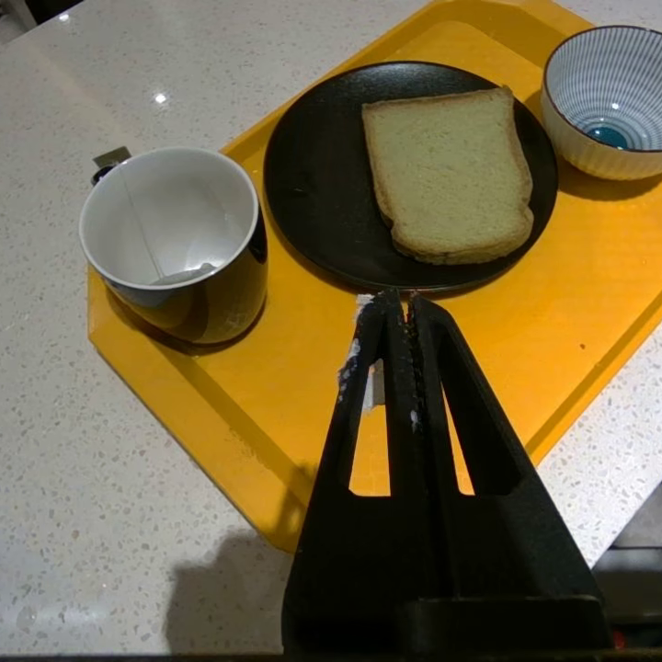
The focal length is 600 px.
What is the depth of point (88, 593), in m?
0.315
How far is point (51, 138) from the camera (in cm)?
45.5
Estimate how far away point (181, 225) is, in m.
0.355
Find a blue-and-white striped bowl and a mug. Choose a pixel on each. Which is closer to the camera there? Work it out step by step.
Blue-and-white striped bowl: pixel (632, 97), depth ≈ 43.0 cm
Mug: pixel (173, 240), depth ≈ 36.2 cm
Compare the depths: 36.2 < 43.0
Answer: mug
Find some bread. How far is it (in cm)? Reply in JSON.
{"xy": [448, 176], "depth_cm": 40.4}
